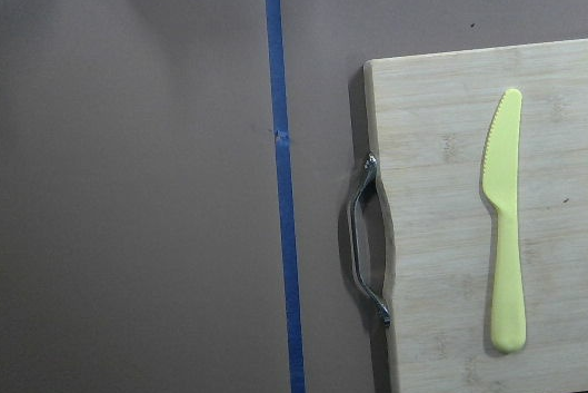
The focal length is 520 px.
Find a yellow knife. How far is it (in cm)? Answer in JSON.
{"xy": [499, 180], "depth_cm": 33.6}
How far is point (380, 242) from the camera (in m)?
0.350
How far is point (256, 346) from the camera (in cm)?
34.8
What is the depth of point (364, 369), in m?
0.351
